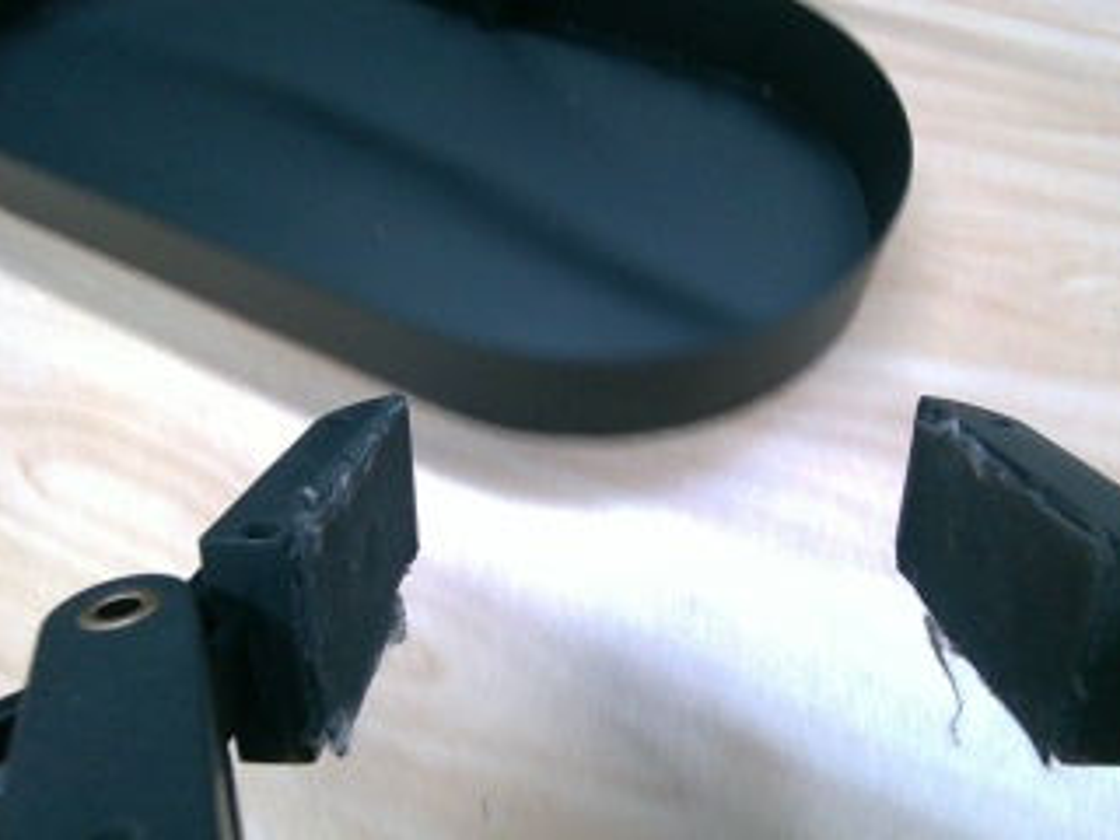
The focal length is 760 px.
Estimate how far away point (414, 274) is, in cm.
19.2
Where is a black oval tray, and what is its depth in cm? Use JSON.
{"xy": [383, 194], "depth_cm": 20.9}
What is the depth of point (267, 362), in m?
0.179
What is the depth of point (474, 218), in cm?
20.3
